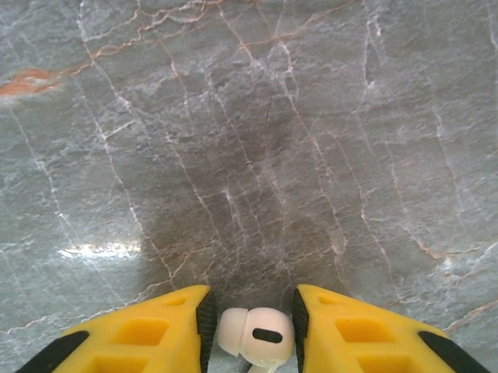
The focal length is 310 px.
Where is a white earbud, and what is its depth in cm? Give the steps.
Pixel: (258, 333)
Edges: (218, 340), (293, 340)
Apparent size = 293 - 218 = 75 px
Real size: about 2.1 cm
Depth = focal length * real size / apparent size = 310 * 2.1 / 75 = 8.7 cm
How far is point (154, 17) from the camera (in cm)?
7.5
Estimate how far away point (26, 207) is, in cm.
8.3
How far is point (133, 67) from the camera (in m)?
0.077
